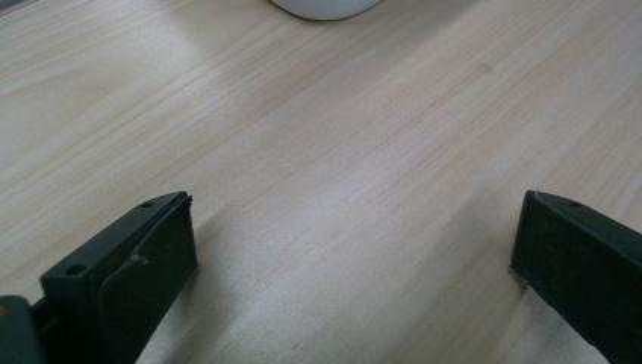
the spot at pixel column 238, row 219 distance from viewpoint = 10.4 cm
the spot at pixel column 520, row 252 camera depth = 8.7 cm
the spot at pixel column 583, row 17 z-depth = 14.6 cm
the spot at pixel column 408, row 25 camera range = 14.3 cm
